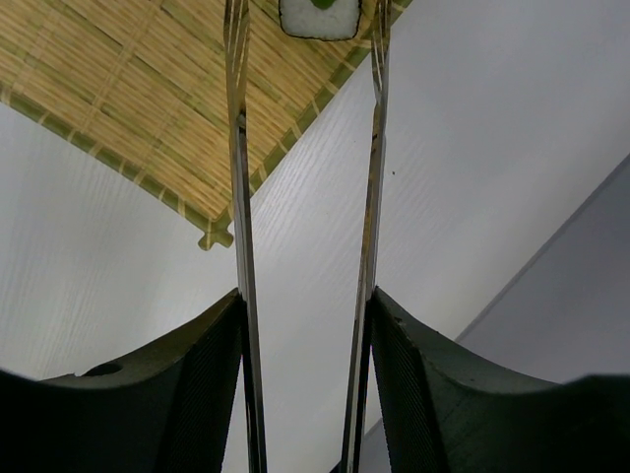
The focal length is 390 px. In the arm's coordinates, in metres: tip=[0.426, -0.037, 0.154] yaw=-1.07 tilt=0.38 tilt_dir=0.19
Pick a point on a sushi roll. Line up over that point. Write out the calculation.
Sushi roll: at (329, 20)
Where the gripper would land: (284, 174)
Error right in the picture: about 0.022 m
Error up in the picture: about 0.093 m
Picture right, in the arm's axes = (cos(yaw), sin(yaw)) = (cos(-1.07), sin(-1.07)) = (0.480, -0.877)
Picture up, in the arm's axes = (-sin(yaw), cos(yaw)) = (0.877, 0.480)
Move = error right * picture right + error up * picture up = 0.022 * (0.480, -0.877) + 0.093 * (0.877, 0.480) = (0.092, 0.025) m
Target = tip + move = (0.426, -0.037) + (0.092, 0.025) = (0.518, -0.012) m
Length of the move = sqrt(0.092^2 + 0.025^2) = 0.095 m
Lined up to begin with (within 0.02 m)? 0.095 >= 0.02, so no
